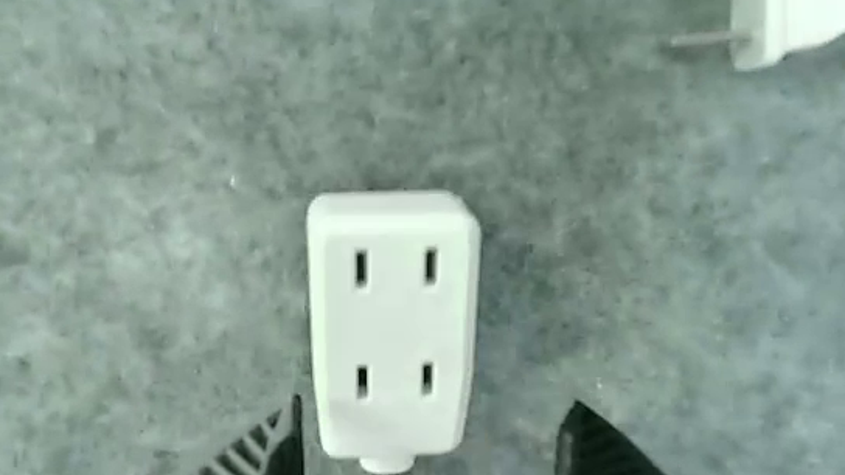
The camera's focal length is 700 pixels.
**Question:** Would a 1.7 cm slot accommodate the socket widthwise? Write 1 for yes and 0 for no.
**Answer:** 0

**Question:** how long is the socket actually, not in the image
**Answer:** 5.4 cm.

